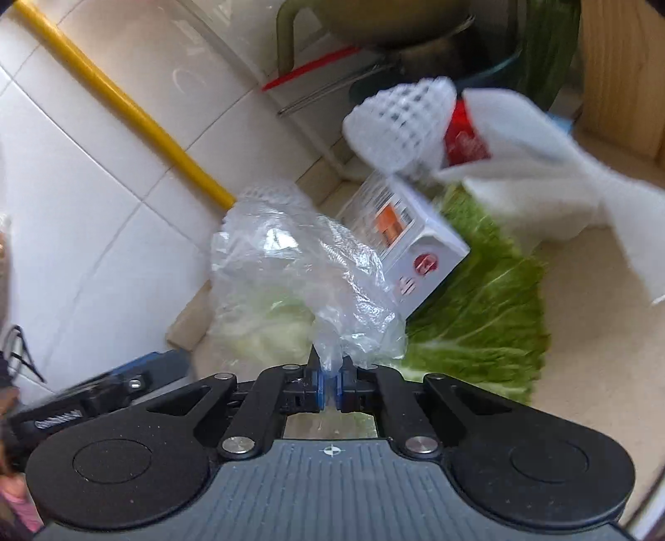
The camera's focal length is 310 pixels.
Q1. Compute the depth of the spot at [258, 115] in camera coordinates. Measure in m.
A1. around 0.304 metres

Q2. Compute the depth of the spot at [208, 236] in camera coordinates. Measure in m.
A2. around 0.333 metres

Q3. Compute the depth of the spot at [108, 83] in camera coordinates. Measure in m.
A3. around 0.197 metres

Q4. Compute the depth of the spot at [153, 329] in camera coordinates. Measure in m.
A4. around 0.336 metres

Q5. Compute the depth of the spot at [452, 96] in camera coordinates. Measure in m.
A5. around 0.151 metres

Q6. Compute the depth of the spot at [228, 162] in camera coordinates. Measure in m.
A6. around 0.310 metres

